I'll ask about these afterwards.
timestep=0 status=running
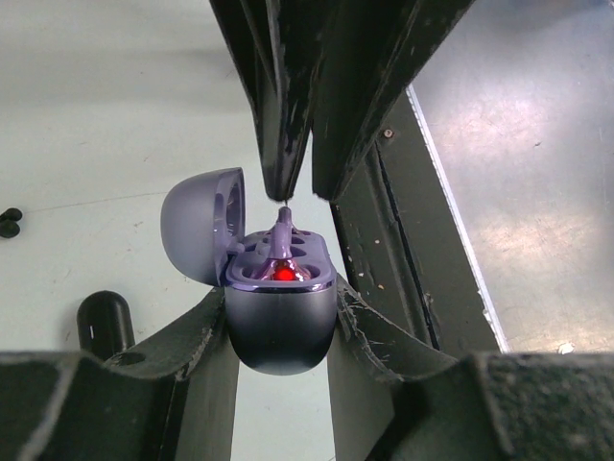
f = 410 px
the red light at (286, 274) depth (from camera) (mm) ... 94
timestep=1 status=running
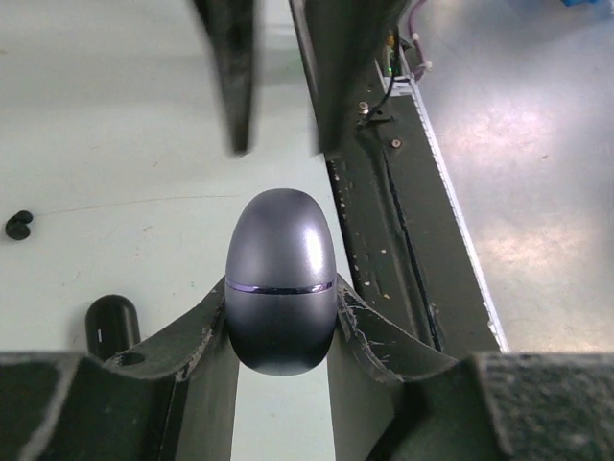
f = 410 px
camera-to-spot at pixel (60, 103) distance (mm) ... 416
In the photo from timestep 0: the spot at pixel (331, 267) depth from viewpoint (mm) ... 107
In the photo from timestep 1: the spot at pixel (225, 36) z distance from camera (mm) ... 86
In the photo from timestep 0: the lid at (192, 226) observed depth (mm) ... 92
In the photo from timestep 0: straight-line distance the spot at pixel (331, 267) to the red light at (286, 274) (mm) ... 17
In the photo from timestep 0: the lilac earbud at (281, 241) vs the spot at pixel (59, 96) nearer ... lilac earbud at (281, 241)
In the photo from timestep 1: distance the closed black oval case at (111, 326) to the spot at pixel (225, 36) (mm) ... 291
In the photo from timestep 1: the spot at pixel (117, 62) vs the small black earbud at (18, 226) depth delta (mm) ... 104
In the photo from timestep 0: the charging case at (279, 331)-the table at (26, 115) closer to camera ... charging case
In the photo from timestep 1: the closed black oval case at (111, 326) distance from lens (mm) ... 316
